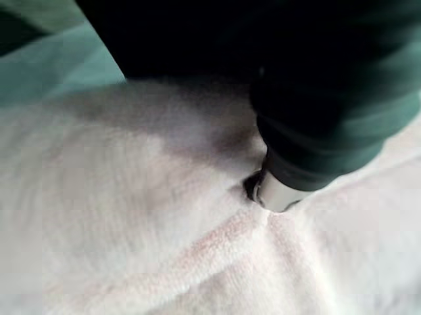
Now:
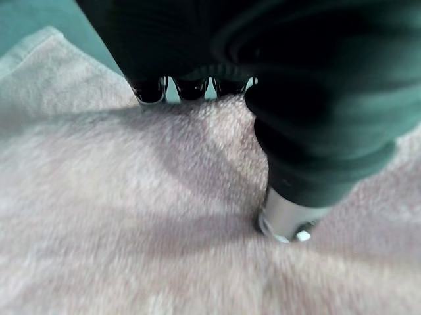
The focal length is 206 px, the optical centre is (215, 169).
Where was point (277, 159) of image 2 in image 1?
on the gripper
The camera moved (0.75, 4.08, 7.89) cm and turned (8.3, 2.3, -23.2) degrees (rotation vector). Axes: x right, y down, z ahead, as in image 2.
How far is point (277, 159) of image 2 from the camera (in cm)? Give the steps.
In image 1: it moves with the camera, so can't triangulate
Estimated depth ≈ 6.7 cm
